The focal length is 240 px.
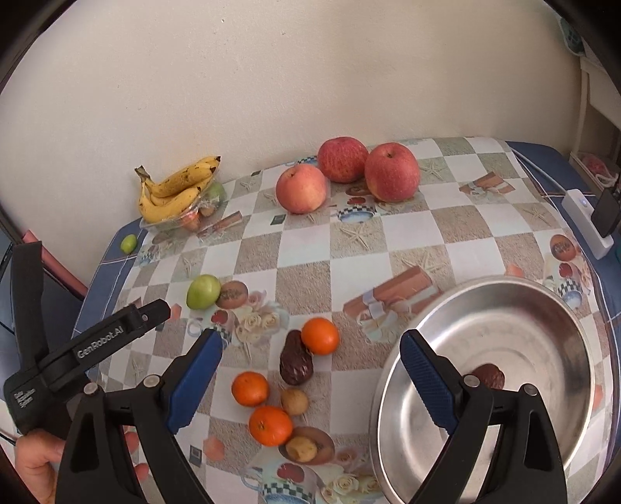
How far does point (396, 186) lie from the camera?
0.27 meters

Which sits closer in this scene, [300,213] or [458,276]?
[458,276]

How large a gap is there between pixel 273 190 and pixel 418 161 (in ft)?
0.85

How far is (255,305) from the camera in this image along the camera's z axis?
28.2 centimetres

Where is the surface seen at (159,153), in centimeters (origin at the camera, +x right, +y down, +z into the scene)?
(-34.2, -25.9, 41.9)

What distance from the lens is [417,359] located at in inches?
3.60

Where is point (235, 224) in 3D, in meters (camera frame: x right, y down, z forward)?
(-0.124, -0.071, 0.383)

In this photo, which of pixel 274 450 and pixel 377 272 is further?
pixel 377 272

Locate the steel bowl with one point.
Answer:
[543,310]

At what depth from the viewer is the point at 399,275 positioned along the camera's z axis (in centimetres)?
24.0

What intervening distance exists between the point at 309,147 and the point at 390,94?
18.7 centimetres

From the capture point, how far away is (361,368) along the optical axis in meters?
0.21

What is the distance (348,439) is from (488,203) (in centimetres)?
33.0

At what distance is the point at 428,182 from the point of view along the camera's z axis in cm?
31.5

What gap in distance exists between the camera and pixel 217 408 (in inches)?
8.55

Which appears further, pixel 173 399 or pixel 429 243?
pixel 429 243

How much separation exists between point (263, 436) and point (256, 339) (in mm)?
114

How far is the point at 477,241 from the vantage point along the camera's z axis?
22.4 centimetres
